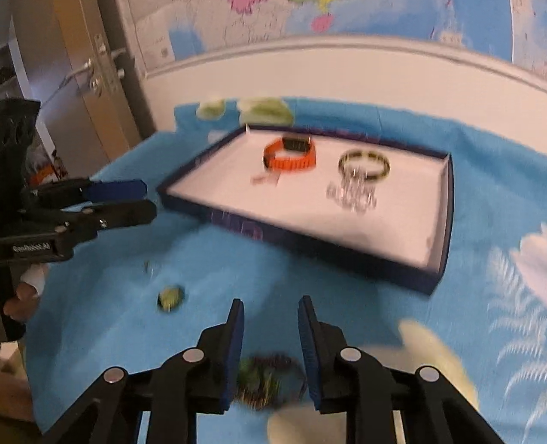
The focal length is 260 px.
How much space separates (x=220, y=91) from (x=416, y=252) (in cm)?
47.9

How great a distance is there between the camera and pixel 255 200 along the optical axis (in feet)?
0.920

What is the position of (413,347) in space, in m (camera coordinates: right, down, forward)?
(0.091, 0.079, 0.138)

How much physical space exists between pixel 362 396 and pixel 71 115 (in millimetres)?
1002

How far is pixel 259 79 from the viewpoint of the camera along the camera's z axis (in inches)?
17.02

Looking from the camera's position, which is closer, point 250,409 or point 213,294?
point 250,409

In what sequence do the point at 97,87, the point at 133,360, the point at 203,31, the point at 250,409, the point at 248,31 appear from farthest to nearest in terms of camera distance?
the point at 97,87, the point at 203,31, the point at 248,31, the point at 133,360, the point at 250,409

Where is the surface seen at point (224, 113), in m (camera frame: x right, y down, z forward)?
(-0.098, -0.220, 0.495)

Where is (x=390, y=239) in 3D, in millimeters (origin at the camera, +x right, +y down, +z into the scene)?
(101, 14, 211)

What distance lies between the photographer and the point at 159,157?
1.404 ft

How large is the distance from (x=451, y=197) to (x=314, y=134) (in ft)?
0.652

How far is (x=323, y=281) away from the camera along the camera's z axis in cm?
19.2

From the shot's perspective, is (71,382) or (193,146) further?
(193,146)

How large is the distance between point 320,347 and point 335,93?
15.57 inches

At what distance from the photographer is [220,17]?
37.2 centimetres

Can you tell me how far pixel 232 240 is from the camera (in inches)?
9.55

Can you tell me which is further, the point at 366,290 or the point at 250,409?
the point at 366,290

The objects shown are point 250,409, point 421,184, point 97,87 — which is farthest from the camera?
point 97,87

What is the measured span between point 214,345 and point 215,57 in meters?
0.527

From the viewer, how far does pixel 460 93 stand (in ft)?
0.858

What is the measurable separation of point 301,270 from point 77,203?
20.6 cm

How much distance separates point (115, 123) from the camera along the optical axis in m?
0.538

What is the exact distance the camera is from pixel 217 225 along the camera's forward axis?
255mm
